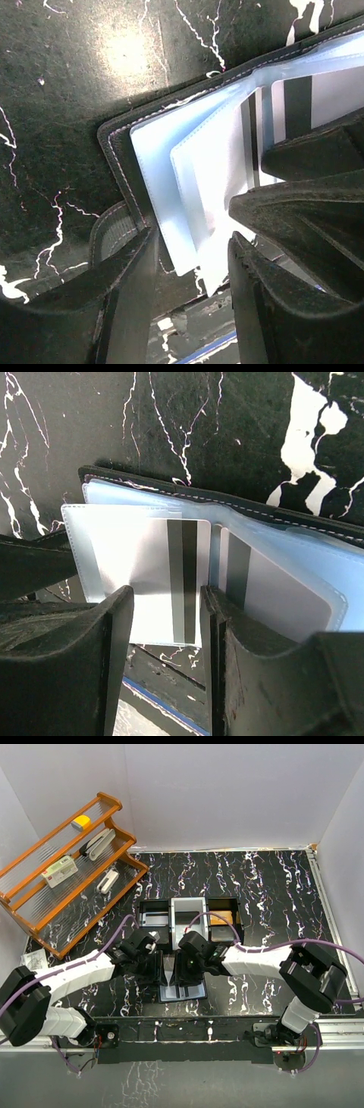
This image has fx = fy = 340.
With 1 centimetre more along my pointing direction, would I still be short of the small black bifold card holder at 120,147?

Yes.

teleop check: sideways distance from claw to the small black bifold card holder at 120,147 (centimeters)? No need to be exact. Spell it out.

Left: three centimetres.

